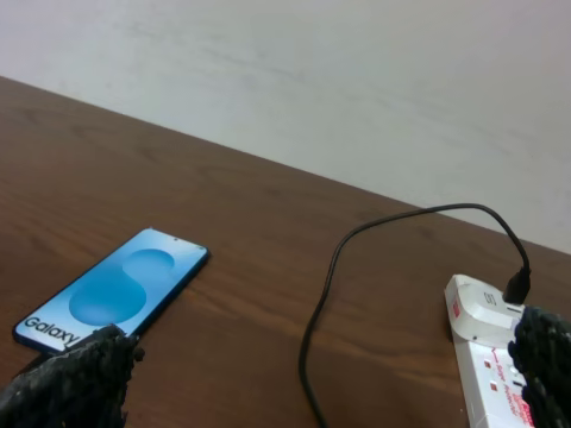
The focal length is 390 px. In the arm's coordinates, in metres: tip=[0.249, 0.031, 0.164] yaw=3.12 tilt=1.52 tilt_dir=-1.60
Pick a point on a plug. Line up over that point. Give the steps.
Plug: pixel (482, 306)
Going straight down, the gripper lands: below the picture
Error right in the picture ≈ 0.179 m
Error up in the picture ≈ 0.189 m
Picture right, in the arm's axes = (cos(yaw), sin(yaw)) = (cos(3.12), sin(3.12)) = (-1.000, 0.022)
Picture up, in the arm's axes = (-sin(yaw), cos(yaw)) = (-0.022, -1.000)
Move = error right × picture right + error up × picture up = 0.179 × (-1.000, 0.022) + 0.189 × (-0.022, -1.000) = (-0.183, -0.185) m
New position = tip + move = (0.249, 0.031) + (-0.183, -0.185) = (0.066, -0.154) m
Distance to move = √((-0.183)² + (-0.185)²) = 0.260 m
Lined up already (within 0.02 m)? 0.260 ≥ 0.02, so no
